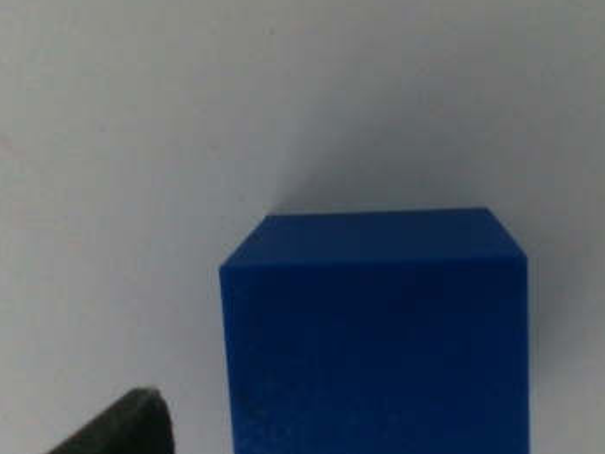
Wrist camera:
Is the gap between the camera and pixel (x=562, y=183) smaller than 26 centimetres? Yes
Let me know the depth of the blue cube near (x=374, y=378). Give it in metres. 0.134 metres
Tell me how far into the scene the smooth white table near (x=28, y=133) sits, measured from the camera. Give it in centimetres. 18.2 centimetres
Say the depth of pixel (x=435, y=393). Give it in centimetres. 13.3 centimetres
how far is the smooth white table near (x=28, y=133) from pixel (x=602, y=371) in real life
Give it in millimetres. 141 millimetres
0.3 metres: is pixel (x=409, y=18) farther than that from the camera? No
